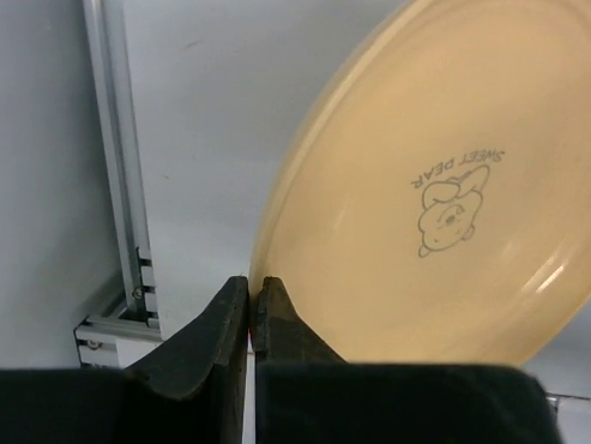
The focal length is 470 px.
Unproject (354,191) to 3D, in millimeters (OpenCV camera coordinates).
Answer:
(21, -11, 167)

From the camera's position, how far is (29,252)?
40.2 centimetres

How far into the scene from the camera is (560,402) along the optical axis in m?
0.388

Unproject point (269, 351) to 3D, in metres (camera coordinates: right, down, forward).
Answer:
(-0.005, 0.024, 0.085)

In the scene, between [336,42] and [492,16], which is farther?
[336,42]

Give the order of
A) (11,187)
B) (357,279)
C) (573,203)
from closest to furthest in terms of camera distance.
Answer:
1. (357,279)
2. (573,203)
3. (11,187)

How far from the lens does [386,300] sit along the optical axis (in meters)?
0.200

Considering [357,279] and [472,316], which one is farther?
[472,316]

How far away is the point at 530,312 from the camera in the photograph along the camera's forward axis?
0.742ft

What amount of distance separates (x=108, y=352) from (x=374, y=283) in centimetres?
36.4

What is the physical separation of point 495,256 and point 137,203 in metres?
0.292

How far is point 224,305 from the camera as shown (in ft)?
0.369

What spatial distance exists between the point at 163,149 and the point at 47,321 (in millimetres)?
211

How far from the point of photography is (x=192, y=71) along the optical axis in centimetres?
33.9

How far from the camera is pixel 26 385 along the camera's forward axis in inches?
1.26

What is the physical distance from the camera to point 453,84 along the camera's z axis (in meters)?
0.161

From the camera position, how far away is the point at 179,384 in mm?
38

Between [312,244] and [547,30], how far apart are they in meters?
0.107

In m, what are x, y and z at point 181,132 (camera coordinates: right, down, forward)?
(-0.088, -0.069, 0.358)

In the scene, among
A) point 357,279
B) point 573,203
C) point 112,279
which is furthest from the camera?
point 112,279

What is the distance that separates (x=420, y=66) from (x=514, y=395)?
13.8 centimetres

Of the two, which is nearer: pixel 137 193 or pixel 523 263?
pixel 523 263

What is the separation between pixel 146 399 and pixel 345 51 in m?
0.309
